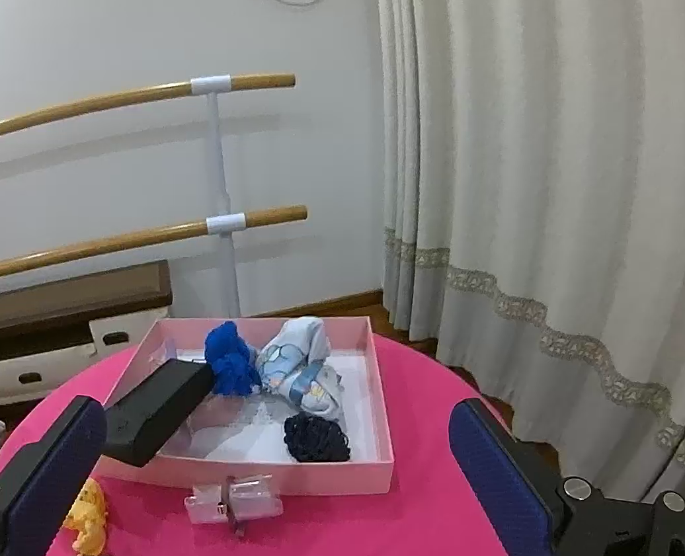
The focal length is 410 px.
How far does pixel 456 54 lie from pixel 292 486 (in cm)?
132.1

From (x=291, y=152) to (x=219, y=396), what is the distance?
1464 mm

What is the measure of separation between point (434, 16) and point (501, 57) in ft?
1.087

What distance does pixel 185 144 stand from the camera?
4.828ft

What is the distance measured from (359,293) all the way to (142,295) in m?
1.144

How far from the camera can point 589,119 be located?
2.636ft

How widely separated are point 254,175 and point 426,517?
156.5 centimetres

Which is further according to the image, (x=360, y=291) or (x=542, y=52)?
(x=360, y=291)

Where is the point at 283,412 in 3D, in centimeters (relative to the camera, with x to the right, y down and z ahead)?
(-6.2, 14.8, 43.0)

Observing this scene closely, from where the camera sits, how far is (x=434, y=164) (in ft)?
4.719

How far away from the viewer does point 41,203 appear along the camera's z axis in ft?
4.207

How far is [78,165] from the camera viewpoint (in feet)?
4.273

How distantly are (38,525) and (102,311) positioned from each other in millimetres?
1403

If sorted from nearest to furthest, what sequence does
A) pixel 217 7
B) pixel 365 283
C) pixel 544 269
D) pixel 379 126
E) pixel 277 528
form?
pixel 277 528, pixel 544 269, pixel 217 7, pixel 379 126, pixel 365 283

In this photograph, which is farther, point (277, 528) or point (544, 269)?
point (544, 269)

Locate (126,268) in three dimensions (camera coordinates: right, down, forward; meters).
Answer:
(-0.885, -0.044, 1.520)

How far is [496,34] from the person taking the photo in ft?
3.387

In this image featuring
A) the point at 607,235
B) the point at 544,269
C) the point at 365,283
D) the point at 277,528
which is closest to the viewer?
the point at 277,528

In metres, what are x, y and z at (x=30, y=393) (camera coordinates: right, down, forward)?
(-1.180, 0.452, 1.184)

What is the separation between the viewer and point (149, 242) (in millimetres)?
1238

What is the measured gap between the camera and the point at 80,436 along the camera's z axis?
0.082 metres

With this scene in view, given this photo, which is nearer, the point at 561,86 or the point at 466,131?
the point at 561,86

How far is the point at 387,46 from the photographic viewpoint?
1.439 m
